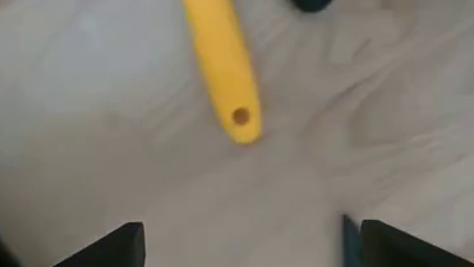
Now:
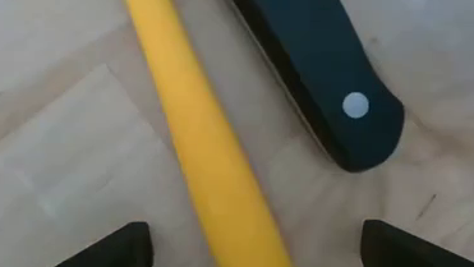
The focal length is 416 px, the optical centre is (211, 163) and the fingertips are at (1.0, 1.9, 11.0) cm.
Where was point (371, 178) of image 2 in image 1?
[324, 23]
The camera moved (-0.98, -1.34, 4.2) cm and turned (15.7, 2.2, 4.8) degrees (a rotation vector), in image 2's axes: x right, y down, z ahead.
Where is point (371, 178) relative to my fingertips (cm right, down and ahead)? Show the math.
Match in image 1: (324, 23)
Lens distortion: small
Without the rotation = (324, 23) rotated by (-15.7, -2.2, -4.8) degrees = (295, 135)
Parallax in x = 295 - 371 = -76 px
Pixels from centre = 295 - 211 = 84 px
Depth = (focal length * move right - pixels from centre * move ahead) / parallax = (416 * (-0.98) - 84 * 4.2) / (-76) = (-407.68 - 352.8) / (-76) = -760.48 / (-76) = 10.0 cm
Right of the camera = (x - centre x) * depth / focal length = (371 - 211) * 10.0 / 416 = 3.8 cm
Down from the camera = (y - centre y) * depth / focal length = (178 - 163) * 10.0 / 416 = 0.4 cm
From the fingertips = (right, down, depth) - fingertips = (3.8, 0.4, 10.0) - (1.0, 1.9, 11.0) = (2.8, -1.5, -1.0) cm
Between the fingers? maybe
